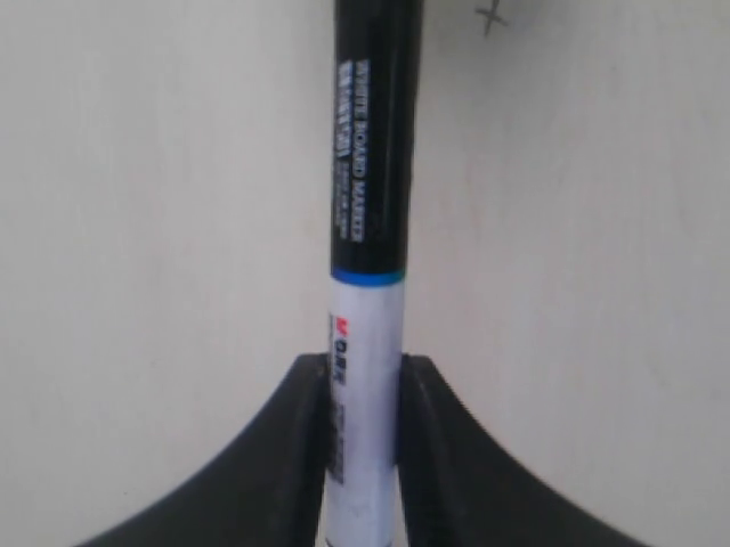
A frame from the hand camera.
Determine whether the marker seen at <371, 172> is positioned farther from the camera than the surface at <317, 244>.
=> No
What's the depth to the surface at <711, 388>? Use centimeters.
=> 16.2 centimeters
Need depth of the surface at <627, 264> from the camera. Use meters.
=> 0.157 meters
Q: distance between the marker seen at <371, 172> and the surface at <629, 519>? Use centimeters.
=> 15.7 centimeters
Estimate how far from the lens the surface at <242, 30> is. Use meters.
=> 0.159 meters
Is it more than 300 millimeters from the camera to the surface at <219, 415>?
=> No
